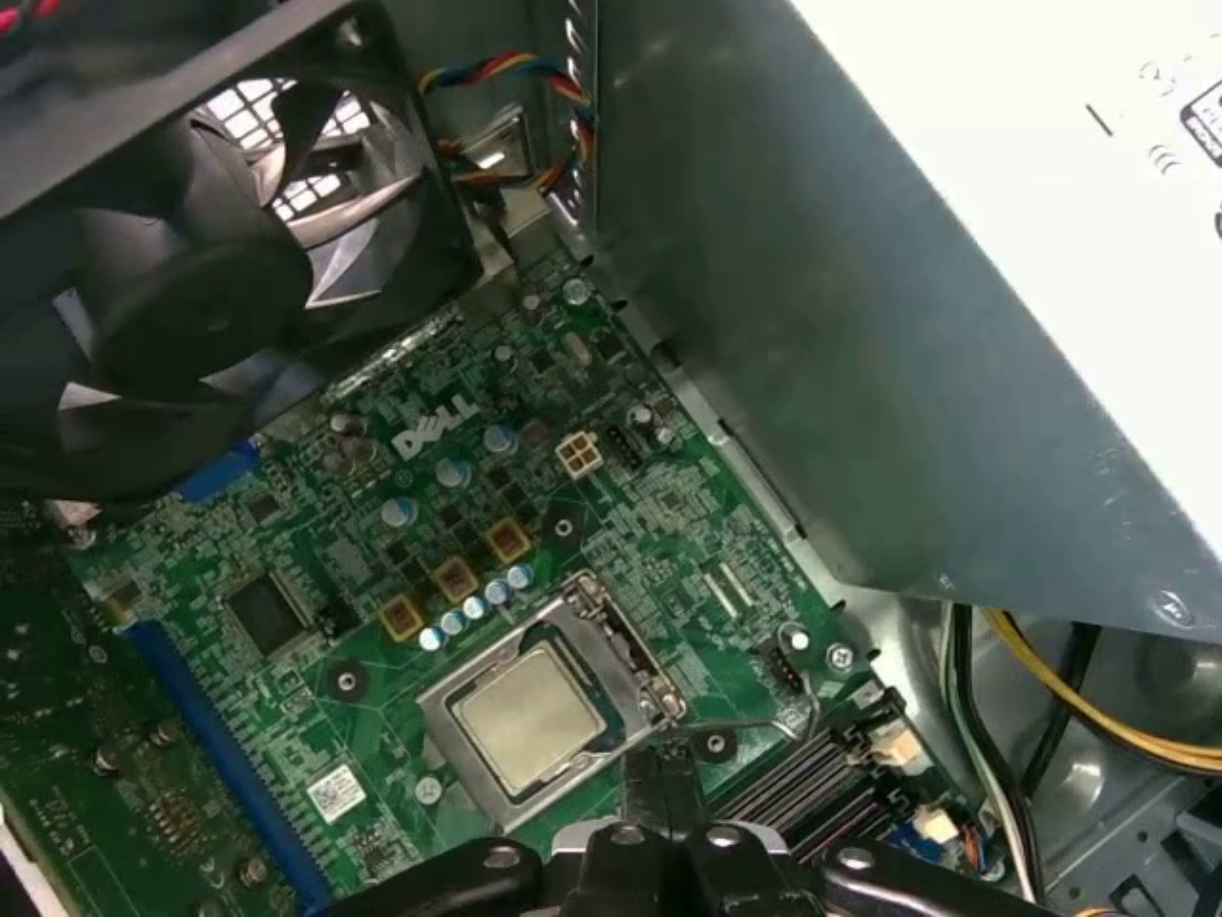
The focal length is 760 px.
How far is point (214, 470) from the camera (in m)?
0.210
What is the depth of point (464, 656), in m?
0.216
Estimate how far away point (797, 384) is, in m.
0.161
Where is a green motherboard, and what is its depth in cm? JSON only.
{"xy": [506, 467], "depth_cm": 22.3}
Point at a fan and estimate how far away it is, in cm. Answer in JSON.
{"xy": [188, 323], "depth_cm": 12.1}
